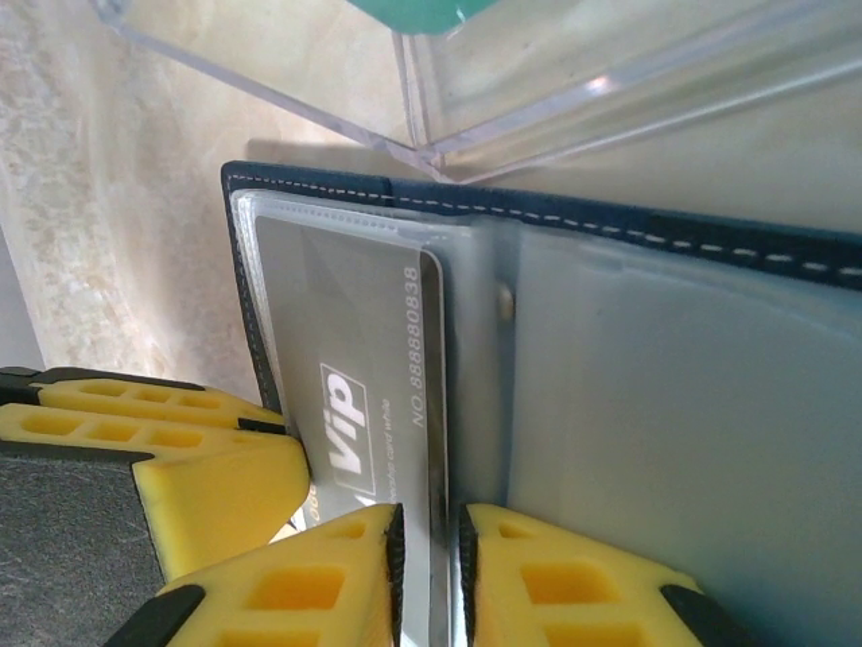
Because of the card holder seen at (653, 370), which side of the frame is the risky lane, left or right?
Right.
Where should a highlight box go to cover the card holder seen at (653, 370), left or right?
Right.
